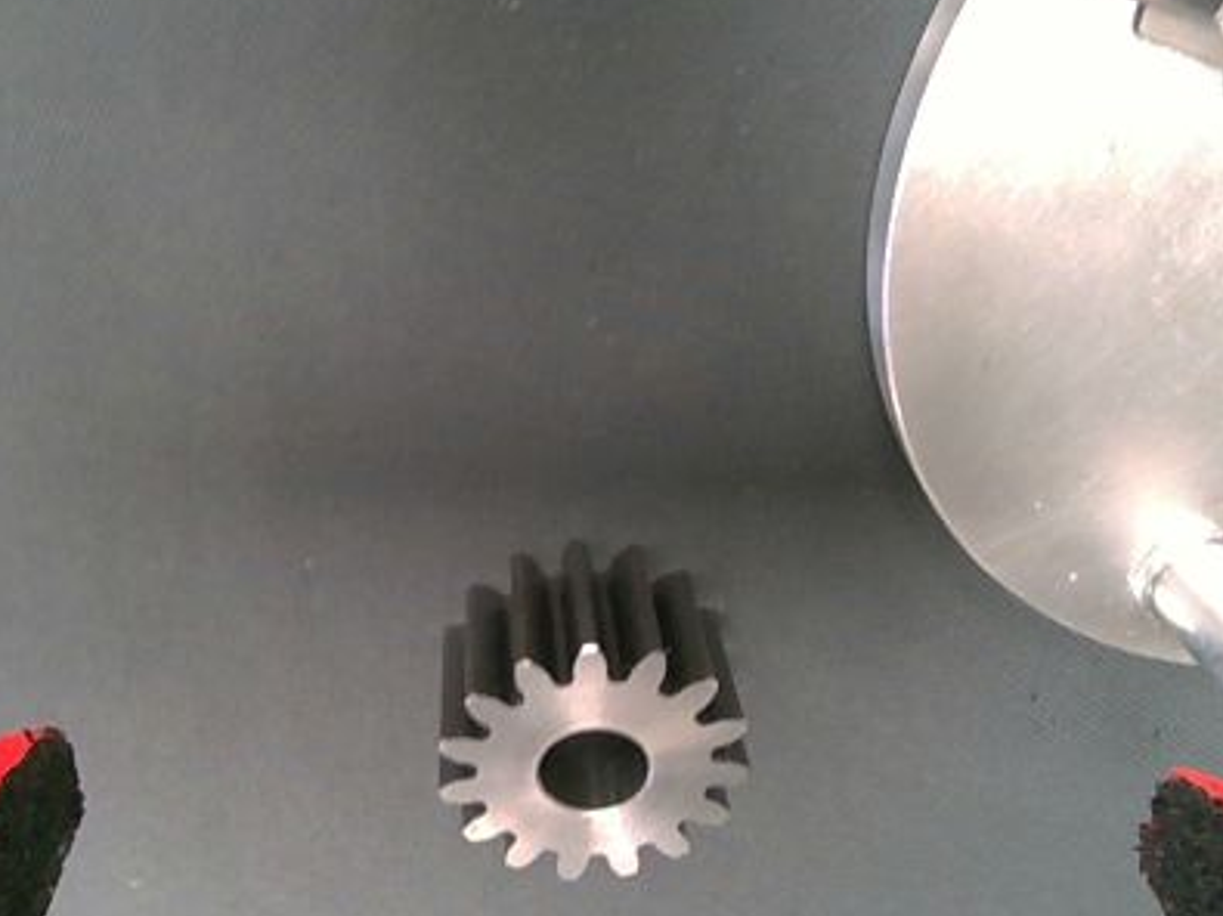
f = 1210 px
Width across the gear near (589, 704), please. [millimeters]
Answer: That'd be about 39 mm.
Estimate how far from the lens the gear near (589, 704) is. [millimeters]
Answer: 153 mm or so.
